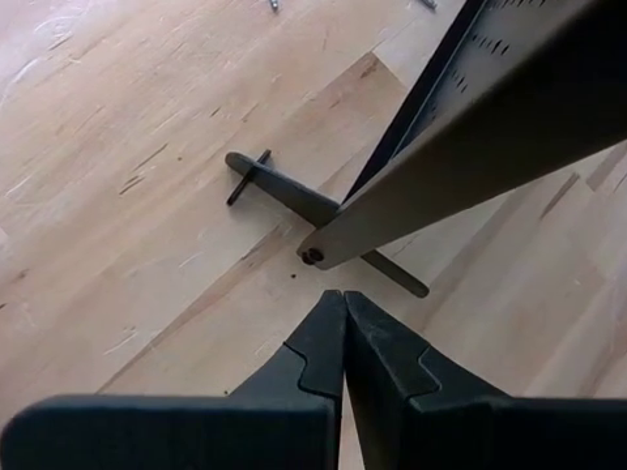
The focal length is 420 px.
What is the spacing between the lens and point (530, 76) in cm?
5.7

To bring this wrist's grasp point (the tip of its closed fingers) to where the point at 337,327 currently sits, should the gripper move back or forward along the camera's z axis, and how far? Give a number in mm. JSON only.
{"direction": "back", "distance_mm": 27}

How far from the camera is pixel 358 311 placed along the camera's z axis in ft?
0.299

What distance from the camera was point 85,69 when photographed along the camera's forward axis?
236mm

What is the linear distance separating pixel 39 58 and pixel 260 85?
0.123 m

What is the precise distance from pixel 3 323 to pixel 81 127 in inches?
4.29

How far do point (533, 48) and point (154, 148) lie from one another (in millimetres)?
217

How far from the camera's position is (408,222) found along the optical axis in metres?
0.113

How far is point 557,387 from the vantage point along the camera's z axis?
0.261m

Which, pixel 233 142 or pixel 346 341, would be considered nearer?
pixel 346 341

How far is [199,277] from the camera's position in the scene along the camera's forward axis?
22.8 cm

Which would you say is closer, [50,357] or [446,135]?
[446,135]

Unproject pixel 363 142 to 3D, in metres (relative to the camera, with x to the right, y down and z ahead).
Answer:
(0.031, -0.057, 0.264)

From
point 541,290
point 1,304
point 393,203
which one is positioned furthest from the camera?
point 541,290

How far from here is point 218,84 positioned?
9.89 inches

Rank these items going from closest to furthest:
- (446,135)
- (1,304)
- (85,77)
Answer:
1. (446,135)
2. (1,304)
3. (85,77)

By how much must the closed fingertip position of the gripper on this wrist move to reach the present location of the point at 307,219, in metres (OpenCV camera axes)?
(-0.012, -0.029, 0.136)

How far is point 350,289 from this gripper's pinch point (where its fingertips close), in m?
0.136

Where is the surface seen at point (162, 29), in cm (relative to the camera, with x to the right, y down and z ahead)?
(-9.0, -12.2, 25.0)

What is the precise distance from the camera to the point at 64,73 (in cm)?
23.4

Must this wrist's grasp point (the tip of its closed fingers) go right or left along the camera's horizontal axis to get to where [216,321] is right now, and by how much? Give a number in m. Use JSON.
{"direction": "left", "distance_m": 0.061}

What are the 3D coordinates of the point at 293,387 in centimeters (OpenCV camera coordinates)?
(-0.3, 2.2, 6.0)

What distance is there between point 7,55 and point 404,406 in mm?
277

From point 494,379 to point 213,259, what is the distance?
18.1cm

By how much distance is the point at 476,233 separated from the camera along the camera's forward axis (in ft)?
0.880

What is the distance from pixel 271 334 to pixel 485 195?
0.170 meters

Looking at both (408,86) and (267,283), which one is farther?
(408,86)
